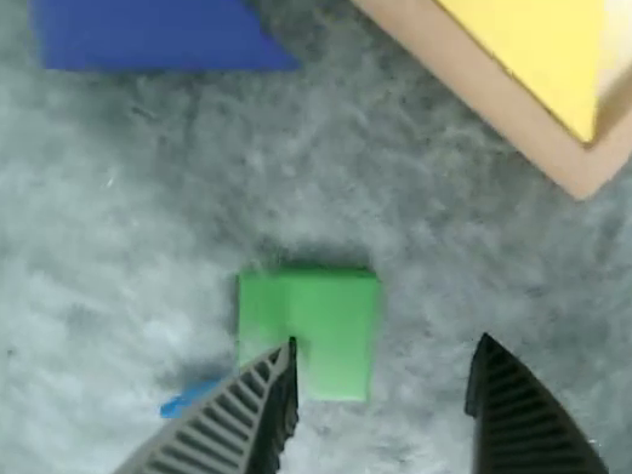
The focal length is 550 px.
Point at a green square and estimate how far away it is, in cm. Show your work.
Pixel: (309, 332)
Edge pixels: (237, 331), (373, 335)
Size in the image = √((373 − 237)² + (335 − 331)²) = 136 px
Physical size ≈ 3.7 cm
Distance from the camera = focal length × physical size ÷ size in the image = 550 × 3.7 ÷ 136 = 15.0 cm
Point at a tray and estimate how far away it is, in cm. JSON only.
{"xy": [575, 161], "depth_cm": 13.4}
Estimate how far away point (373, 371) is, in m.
0.172
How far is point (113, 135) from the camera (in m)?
0.122
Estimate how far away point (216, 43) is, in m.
0.106
